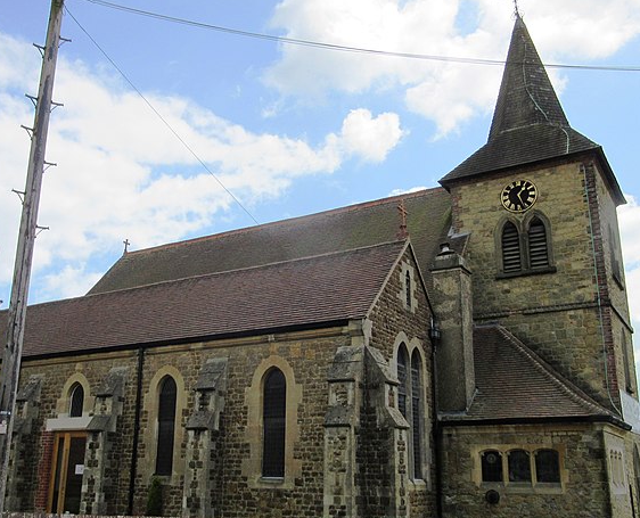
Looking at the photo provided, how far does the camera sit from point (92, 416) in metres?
19.9

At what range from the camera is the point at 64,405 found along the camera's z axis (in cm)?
2152

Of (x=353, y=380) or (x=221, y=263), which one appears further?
(x=221, y=263)

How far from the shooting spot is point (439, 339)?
68.6 feet

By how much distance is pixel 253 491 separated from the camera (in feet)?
55.3

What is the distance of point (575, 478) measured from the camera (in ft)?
58.1

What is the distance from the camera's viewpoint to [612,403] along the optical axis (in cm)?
2050

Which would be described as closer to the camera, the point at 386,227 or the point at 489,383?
the point at 489,383

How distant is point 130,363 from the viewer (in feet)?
67.3

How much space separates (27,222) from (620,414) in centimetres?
1771

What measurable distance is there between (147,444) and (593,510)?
38.7ft

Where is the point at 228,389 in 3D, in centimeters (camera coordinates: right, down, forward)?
(-244, 349, 1824)

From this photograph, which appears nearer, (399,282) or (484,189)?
(399,282)

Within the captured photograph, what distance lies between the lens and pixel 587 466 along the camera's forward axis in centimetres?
1763

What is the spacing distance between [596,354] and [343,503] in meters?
10.1

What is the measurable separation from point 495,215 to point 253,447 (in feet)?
39.7

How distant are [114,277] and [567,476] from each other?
23252 millimetres

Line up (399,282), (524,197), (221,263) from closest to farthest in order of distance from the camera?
(399,282)
(524,197)
(221,263)

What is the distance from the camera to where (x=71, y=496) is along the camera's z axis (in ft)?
66.2

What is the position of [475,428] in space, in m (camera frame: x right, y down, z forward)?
(4.28, 4.69, 19.26)

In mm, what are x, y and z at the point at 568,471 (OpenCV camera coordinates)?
(6297, 5406, 17829)

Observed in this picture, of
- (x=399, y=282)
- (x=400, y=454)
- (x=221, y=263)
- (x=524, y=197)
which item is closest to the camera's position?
(x=400, y=454)

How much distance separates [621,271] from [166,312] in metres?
16.1
